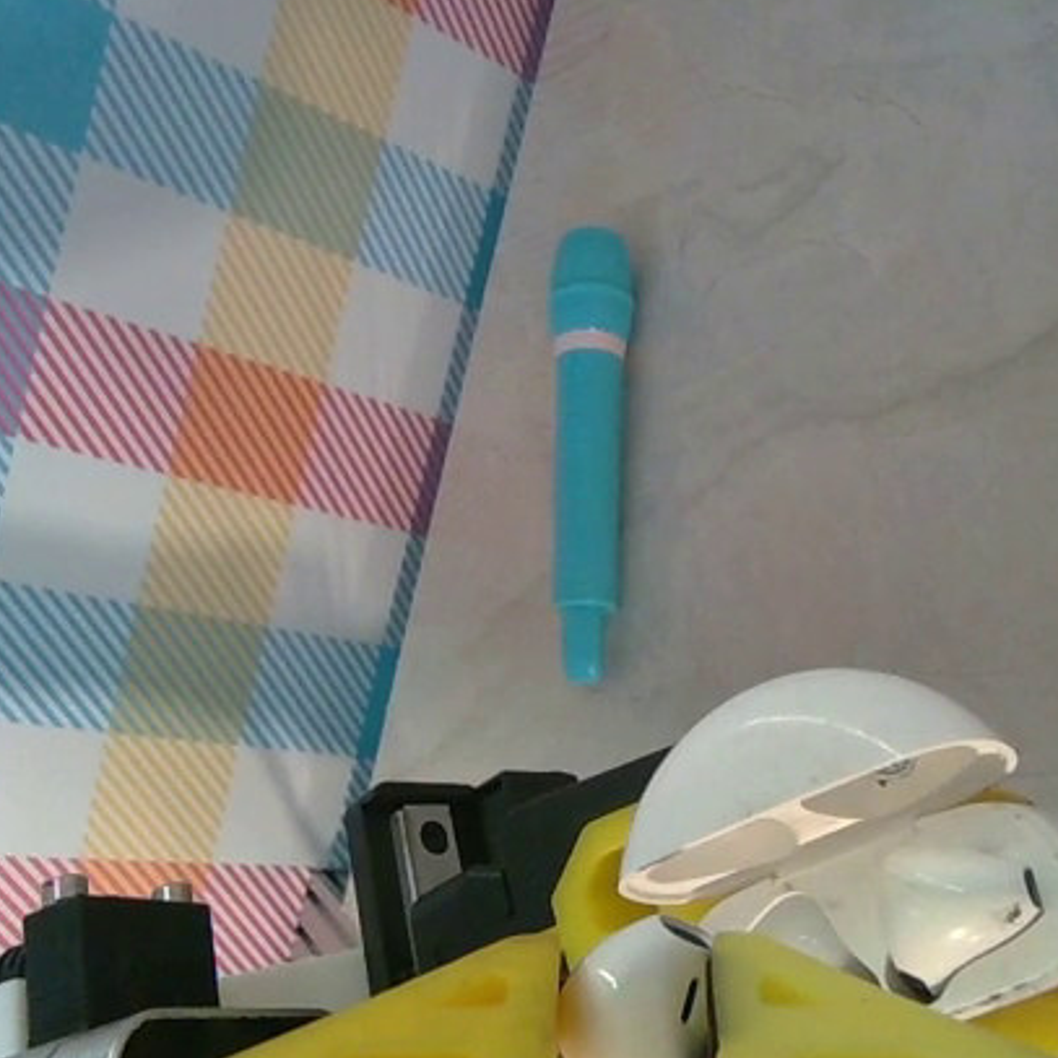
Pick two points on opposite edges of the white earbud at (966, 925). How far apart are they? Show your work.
Actual size ≈ 1.5 cm
Edge pixels: (887, 925), (1030, 925)
Size in pixels = 1030 - 887 = 143 px
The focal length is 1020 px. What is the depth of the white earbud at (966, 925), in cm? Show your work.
Distance = focal length · actual size / size in pixels = 1020 · 1.5 / 143 = 10.7 cm
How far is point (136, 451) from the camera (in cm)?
65.2
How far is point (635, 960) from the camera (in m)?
0.087
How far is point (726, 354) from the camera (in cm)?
47.6
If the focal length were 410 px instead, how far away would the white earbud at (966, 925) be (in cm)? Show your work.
Distance = focal length · actual size / size in pixels = 410 · 1.5 / 143 = 4.3 cm
